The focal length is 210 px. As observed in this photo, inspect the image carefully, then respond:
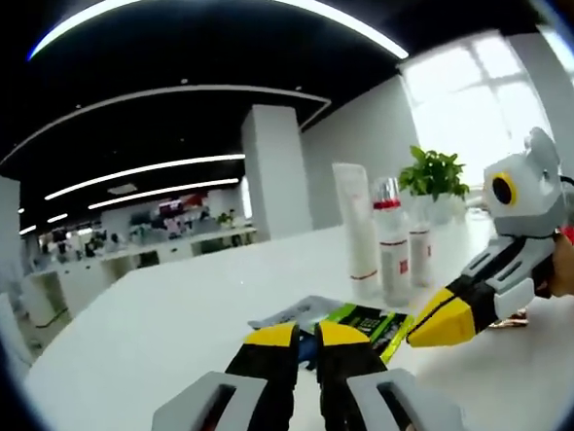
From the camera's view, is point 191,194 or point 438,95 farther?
point 191,194

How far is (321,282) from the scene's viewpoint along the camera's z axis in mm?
354

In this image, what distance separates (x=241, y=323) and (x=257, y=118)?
3.03m

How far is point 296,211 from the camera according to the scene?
2.99 meters

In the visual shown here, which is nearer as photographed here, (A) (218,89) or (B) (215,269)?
(B) (215,269)

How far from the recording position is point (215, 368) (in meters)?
0.15

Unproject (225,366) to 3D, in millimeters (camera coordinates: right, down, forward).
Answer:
(-63, 143, 154)

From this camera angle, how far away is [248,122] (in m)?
2.98

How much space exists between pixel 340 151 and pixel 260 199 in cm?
151.5

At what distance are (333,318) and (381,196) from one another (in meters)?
0.20

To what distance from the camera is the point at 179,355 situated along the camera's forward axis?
0.548 ft

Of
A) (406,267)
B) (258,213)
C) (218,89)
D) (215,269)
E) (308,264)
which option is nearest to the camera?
(406,267)

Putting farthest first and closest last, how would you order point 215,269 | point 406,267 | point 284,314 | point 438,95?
point 438,95
point 215,269
point 284,314
point 406,267

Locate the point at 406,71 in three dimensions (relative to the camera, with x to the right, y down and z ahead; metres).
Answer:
(1.469, -1.898, 1.834)

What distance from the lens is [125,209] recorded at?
4063 mm

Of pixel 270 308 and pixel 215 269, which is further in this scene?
pixel 215 269

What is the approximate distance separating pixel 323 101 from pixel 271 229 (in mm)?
2233

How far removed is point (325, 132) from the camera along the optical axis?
343.0cm

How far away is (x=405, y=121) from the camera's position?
206.8 cm

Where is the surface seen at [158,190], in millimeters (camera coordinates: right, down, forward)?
(-3294, -686, 4495)

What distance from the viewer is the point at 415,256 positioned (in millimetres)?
251

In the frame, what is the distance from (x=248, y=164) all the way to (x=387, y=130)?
213.2 centimetres

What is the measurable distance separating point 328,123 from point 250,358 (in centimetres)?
374.5
